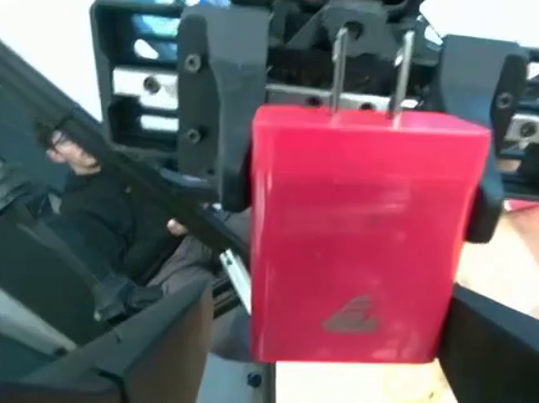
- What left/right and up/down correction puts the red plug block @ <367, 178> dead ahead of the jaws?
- right 0.5 centimeters and up 3.6 centimeters
